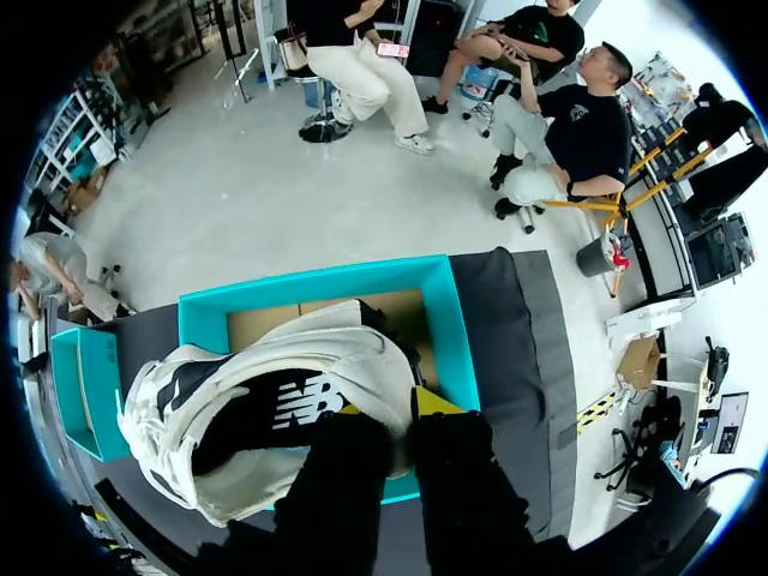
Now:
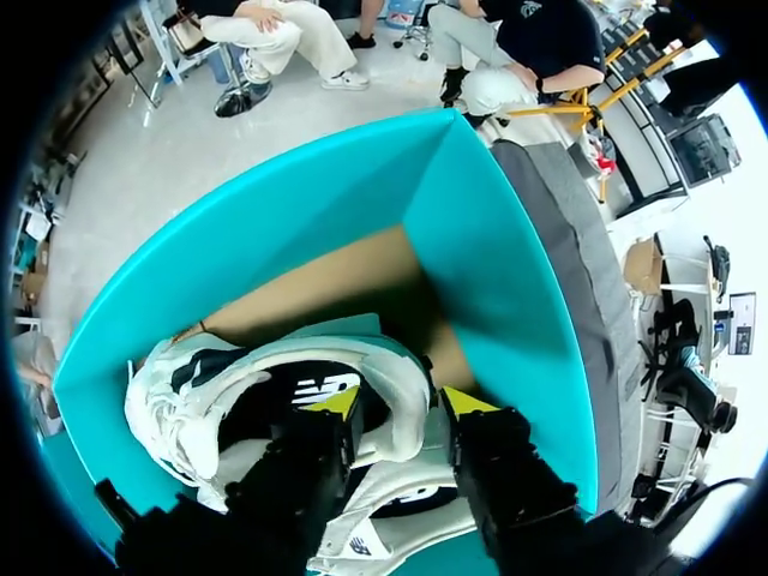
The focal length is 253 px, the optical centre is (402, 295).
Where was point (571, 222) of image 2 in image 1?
[530, 308]
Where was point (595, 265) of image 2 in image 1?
[545, 340]
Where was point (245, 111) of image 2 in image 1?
[325, 142]
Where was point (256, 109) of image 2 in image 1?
[334, 144]
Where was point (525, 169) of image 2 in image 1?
[506, 270]
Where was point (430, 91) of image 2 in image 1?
[483, 169]
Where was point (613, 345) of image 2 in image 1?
[548, 398]
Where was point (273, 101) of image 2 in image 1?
[350, 142]
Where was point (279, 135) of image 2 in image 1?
[348, 176]
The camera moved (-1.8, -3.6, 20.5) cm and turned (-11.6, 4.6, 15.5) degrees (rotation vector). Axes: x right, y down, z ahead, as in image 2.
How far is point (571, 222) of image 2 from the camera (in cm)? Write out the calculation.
Match in image 1: (530, 308)
Lens distortion: too large to triangulate
Estimated depth ≈ 28.0 cm
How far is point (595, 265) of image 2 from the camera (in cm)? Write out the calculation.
Match in image 1: (545, 340)
Lens distortion: too large to triangulate
Estimated depth ≈ 28.4 cm
